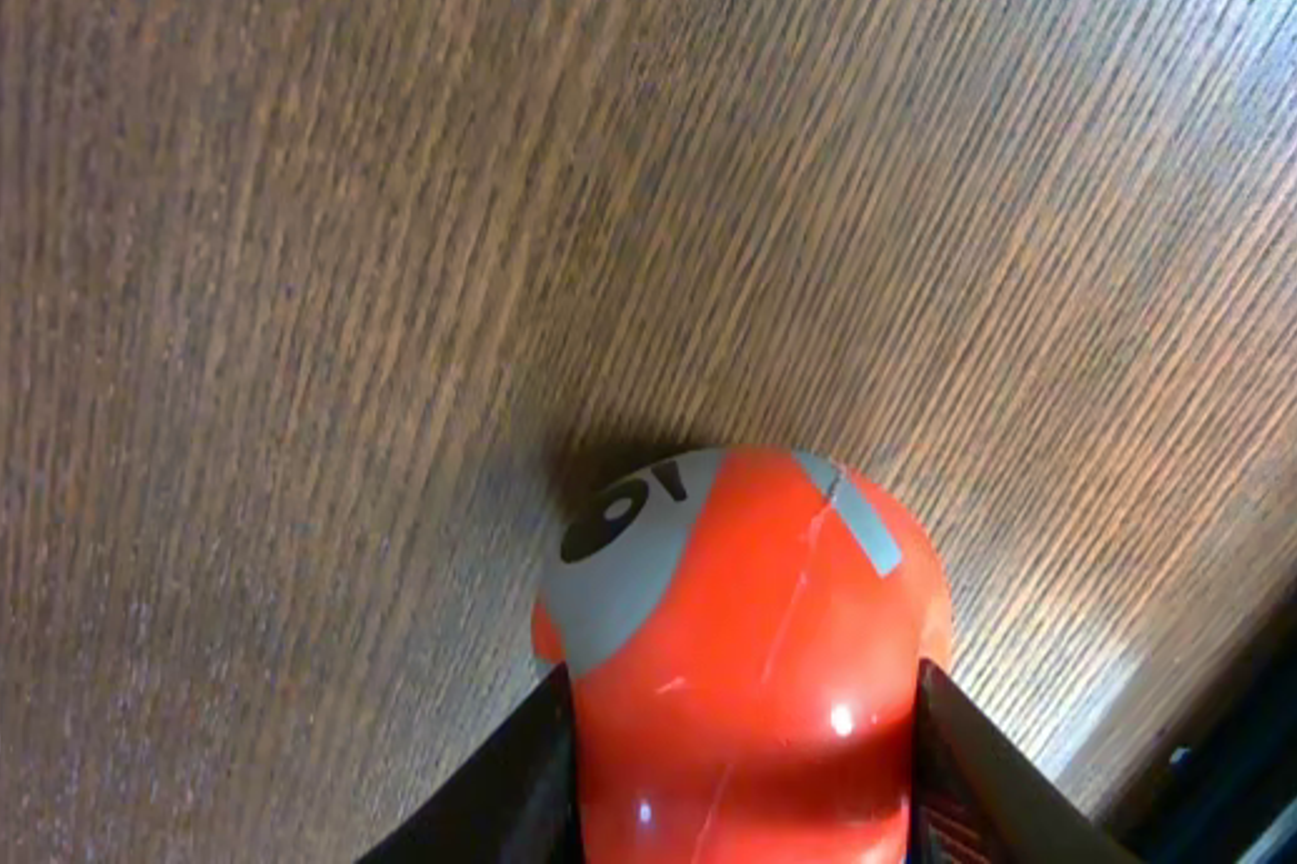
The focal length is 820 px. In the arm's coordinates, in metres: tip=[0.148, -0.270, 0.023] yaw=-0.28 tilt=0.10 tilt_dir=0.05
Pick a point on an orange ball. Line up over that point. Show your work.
Orange ball: at (742, 612)
Where the gripper would land: (748, 703)
Error right in the image ~ -0.001 m
Error up in the image ~ 0.019 m
Image right, in the arm's axes = (cos(yaw), sin(yaw)) = (cos(-0.28), sin(-0.28)) = (0.961, -0.276)
Image up, in the arm's axes = (-sin(yaw), cos(yaw)) = (0.276, 0.961)
Move = error right * image right + error up * image up = -0.001 * (0.961, -0.276) + 0.019 * (0.276, 0.961) = (0.004, 0.019) m
New position = tip + move = (0.148, -0.270) + (0.004, 0.019) = (0.152, -0.251) m
Distance to move = sqrt(0.004**2 + 0.019**2) = 0.019 m
Lined up to begin with (within 0.02 m)? 0.019 < 0.02, so yes
